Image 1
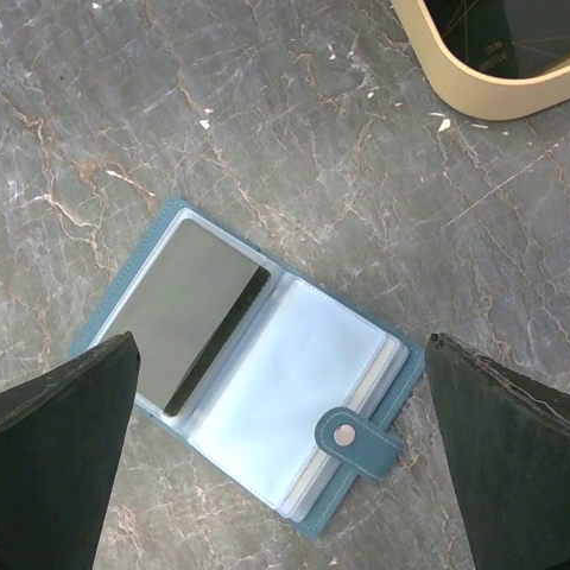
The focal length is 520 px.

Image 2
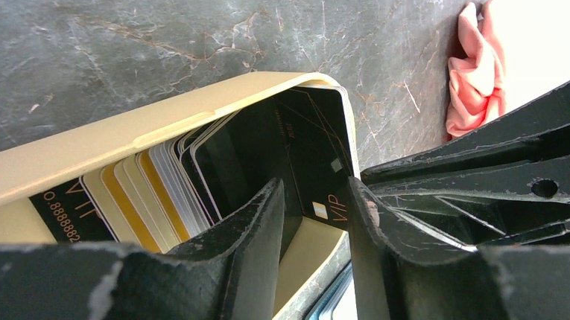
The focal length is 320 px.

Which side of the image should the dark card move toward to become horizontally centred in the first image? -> left
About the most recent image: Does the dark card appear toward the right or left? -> left
